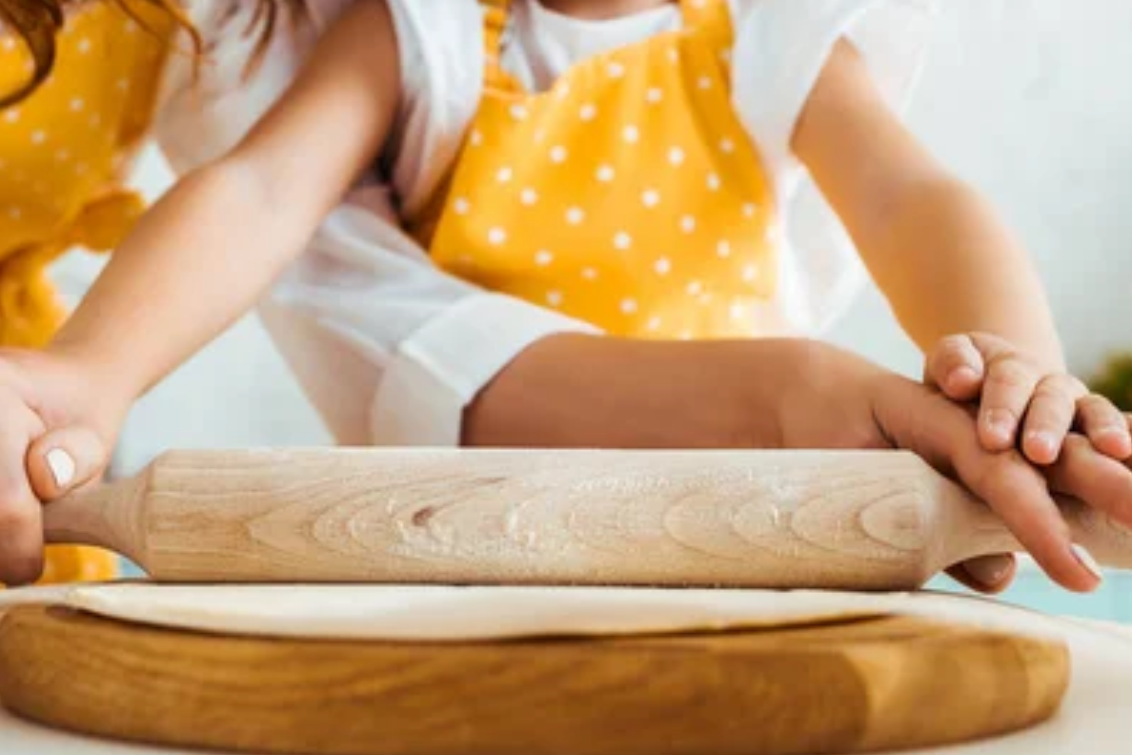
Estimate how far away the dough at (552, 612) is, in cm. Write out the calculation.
Endpoints: (86, 612), (939, 612)
True span ≈ 20.6 cm
Apparent span = 939 - 86 = 853 px
Focal length ≈ 1920 px
Depth = focal length × true span / apparent span = 1920 × 20.6 / 853 = 46.4 cm
